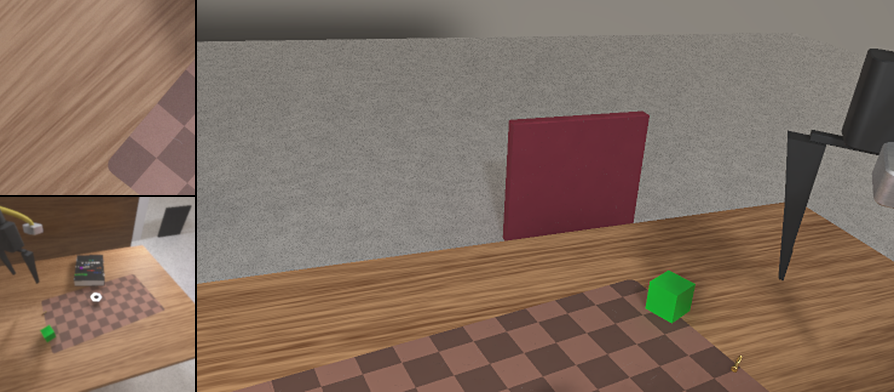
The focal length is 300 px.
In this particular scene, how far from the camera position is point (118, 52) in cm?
24.5

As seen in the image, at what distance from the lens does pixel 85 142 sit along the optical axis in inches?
9.89

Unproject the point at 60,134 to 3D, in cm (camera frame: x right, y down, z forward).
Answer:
(-3.1, 3.1, 25.0)

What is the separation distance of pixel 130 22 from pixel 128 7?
0.037ft

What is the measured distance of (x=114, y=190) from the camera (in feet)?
0.838

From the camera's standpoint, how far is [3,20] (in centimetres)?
24.1

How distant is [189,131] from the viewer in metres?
0.252

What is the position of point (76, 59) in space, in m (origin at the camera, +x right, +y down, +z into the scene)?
(-0.017, -0.031, 0.245)

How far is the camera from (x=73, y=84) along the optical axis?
246 mm

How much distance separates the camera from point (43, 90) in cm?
24.6

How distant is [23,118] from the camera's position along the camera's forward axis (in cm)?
24.8

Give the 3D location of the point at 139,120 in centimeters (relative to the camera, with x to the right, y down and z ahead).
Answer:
(3.5, 1.9, 25.0)

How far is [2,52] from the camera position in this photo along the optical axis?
0.243 meters
